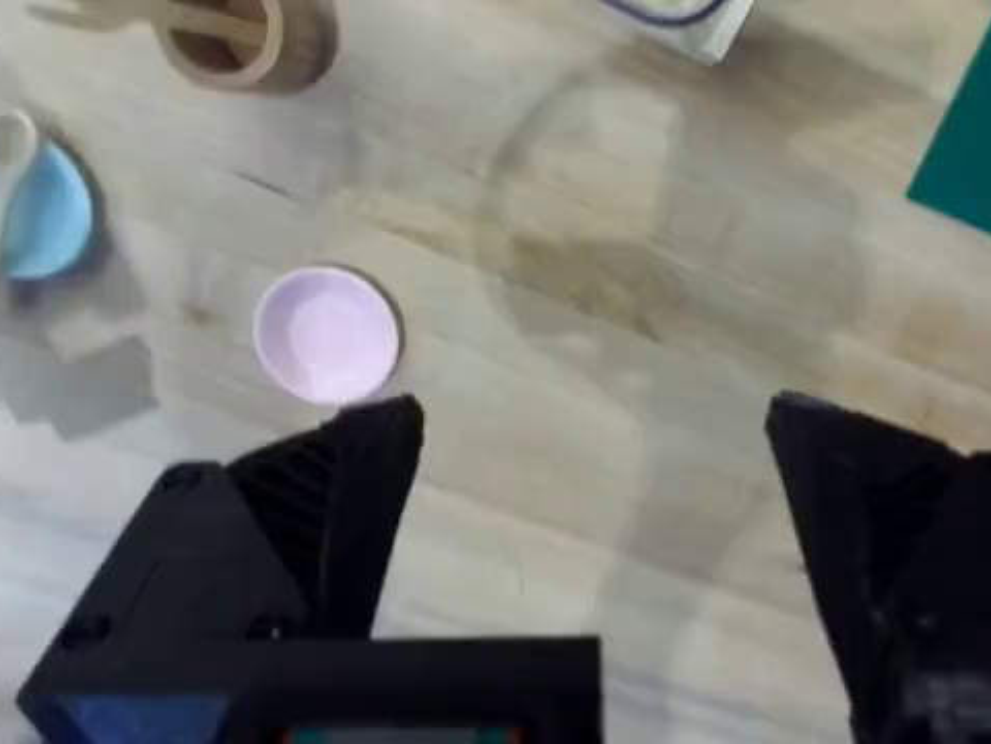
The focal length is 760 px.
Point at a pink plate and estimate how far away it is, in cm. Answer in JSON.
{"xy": [329, 329], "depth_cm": 42.5}
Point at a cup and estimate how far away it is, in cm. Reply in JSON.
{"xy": [250, 38], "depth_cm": 35.6}
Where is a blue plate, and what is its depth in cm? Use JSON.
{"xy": [23, 203], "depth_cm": 39.8}
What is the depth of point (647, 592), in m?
0.487
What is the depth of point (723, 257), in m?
0.426
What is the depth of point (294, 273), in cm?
40.9
